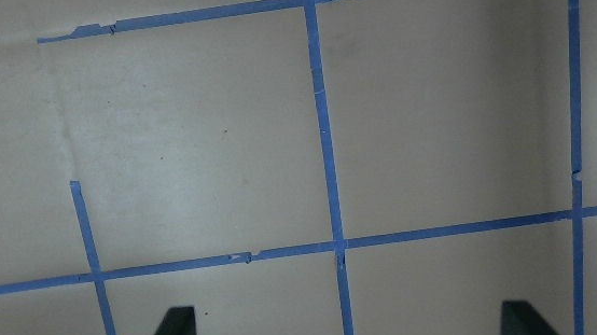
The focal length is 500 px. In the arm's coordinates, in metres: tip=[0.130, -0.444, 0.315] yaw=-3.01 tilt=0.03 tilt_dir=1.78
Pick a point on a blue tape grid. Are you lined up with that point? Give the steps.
Blue tape grid: pixel (96, 275)
Where the gripper would land: (320, 146)
Error right in the image ≈ -0.230 m
Error up in the image ≈ -0.129 m
Image right, in the arm's axes = (cos(yaw), sin(yaw)) = (cos(-3.01), sin(-3.01)) = (-0.991, -0.131)
Image up, in the arm's axes = (-sin(yaw), cos(yaw)) = (0.131, -0.991)
Move = error right × image right + error up × image up = -0.230 × (-0.991, -0.131) + (-0.129) × (0.131, -0.991) = (0.211, 0.158) m
New position = tip + move = (0.130, -0.444) + (0.211, 0.158) = (0.341, -0.286) m
Distance to move = √(0.211² + 0.158²) = 0.264 m
Lined up (within 0.02 m)? 0.264 ≥ 0.02, so no
